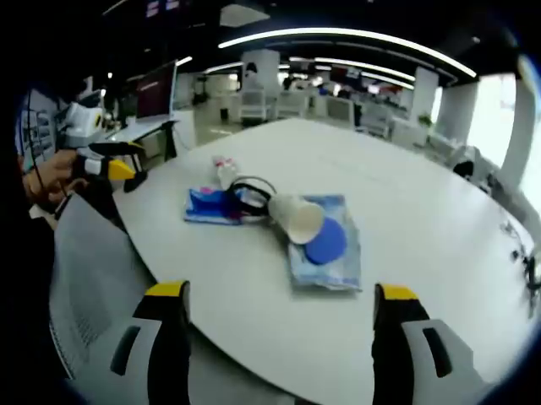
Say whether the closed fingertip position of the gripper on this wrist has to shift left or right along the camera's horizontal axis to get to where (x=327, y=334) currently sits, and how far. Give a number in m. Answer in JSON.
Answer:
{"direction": "right", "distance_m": 0.051}

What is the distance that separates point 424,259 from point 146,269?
534mm

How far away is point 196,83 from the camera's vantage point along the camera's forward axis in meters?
4.01

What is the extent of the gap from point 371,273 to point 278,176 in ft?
1.09

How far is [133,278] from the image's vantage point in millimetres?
216

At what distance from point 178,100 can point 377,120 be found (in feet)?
16.86

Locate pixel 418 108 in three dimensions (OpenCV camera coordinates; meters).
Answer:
(4.066, -2.831, 3.418)

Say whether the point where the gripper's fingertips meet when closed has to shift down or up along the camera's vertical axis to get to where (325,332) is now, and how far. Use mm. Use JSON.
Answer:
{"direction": "down", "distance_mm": 108}

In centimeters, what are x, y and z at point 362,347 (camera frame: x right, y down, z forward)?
(10.8, 18.5, 15.9)

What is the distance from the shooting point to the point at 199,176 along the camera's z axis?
1.537 feet

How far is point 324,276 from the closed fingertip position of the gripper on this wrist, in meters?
0.13

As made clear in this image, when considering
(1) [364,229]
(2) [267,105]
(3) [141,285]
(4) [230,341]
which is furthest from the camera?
(2) [267,105]

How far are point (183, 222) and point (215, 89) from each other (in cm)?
552.0

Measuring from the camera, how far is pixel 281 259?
0.28 meters

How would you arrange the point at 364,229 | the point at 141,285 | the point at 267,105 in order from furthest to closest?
the point at 267,105 → the point at 364,229 → the point at 141,285

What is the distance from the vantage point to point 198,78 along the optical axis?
3939 mm

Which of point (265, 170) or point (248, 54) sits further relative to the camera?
point (248, 54)

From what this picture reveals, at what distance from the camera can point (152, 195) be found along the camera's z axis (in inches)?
15.57

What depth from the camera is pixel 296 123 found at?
1.01 meters

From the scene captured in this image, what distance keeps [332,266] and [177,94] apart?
579.0 centimetres

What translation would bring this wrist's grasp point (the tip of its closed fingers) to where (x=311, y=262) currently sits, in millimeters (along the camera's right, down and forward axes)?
(39, 33, 137)

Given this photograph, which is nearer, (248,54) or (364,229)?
(364,229)

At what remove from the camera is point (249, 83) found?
2.92 meters

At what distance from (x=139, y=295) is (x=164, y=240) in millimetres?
121

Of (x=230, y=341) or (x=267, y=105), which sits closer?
(x=230, y=341)

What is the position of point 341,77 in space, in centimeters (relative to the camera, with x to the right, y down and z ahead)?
(117.0, -239.2, 254.9)

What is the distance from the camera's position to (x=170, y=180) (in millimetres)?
455
